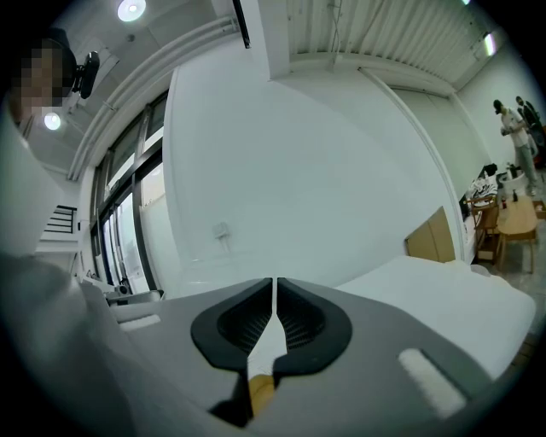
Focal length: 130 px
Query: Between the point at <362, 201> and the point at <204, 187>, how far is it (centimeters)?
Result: ~103.5 centimeters
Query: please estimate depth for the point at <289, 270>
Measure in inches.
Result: ~27.7 inches
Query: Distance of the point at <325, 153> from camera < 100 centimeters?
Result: Yes
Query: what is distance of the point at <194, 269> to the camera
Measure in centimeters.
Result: ~74.9 centimeters
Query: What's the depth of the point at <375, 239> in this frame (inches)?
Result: ~26.3 inches
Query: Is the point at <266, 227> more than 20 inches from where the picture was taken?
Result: Yes
